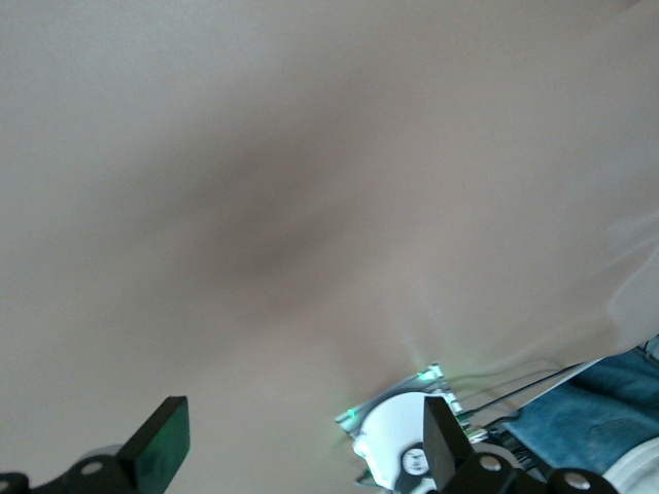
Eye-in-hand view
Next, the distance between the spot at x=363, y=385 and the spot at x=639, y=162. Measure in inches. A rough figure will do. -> 21 inches.
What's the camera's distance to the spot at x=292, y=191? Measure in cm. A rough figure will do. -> 46 centimeters.
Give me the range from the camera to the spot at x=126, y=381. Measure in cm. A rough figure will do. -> 51 centimeters.
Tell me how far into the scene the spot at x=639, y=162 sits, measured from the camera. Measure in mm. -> 580 millimeters.
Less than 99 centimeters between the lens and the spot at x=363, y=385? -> Yes.
